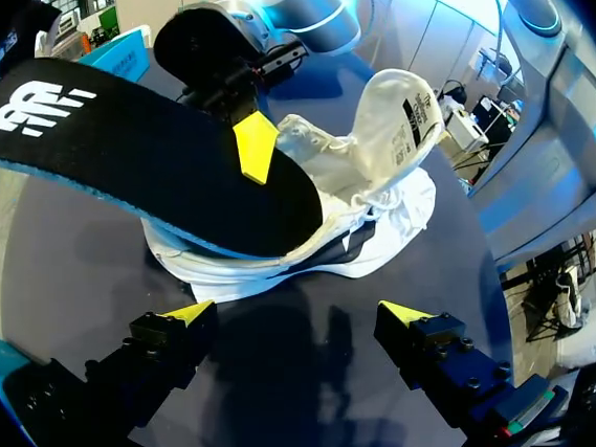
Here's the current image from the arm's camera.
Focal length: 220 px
distance from camera to the surface at (467, 159) in inches? Return JSON.

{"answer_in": 61.7}

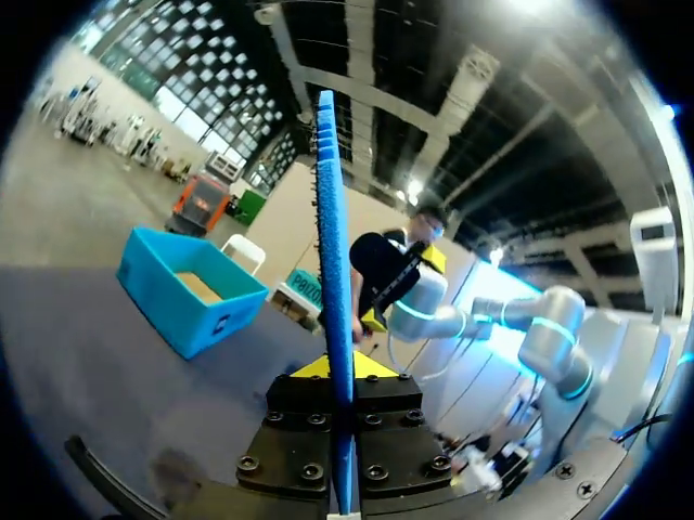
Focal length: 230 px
distance from camera to the surface at (509, 347) in inches? Return JSON.

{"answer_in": 57.9}

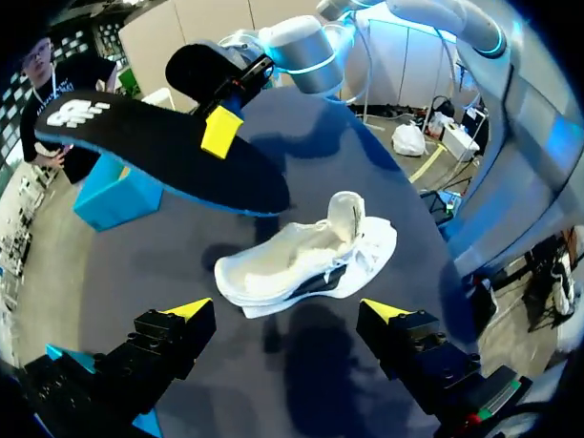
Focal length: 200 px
distance from camera to the surface at (198, 270) in inches? Return JSON.

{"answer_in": 13.8}

